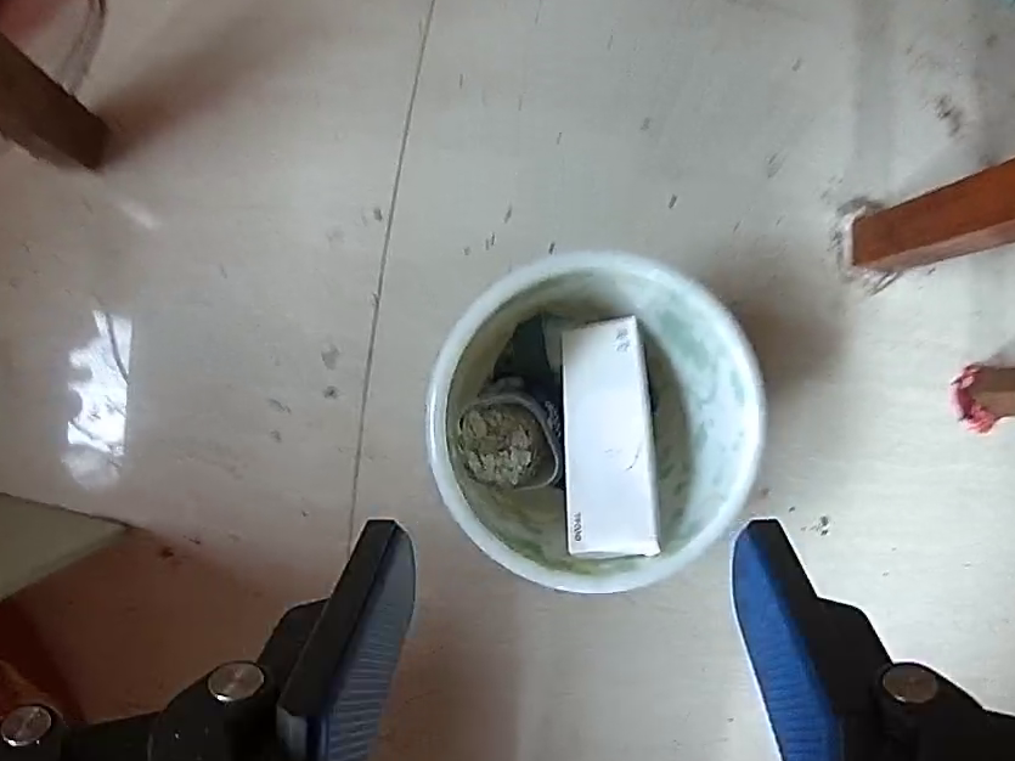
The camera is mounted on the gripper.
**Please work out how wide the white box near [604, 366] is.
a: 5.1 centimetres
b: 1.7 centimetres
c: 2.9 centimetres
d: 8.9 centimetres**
a

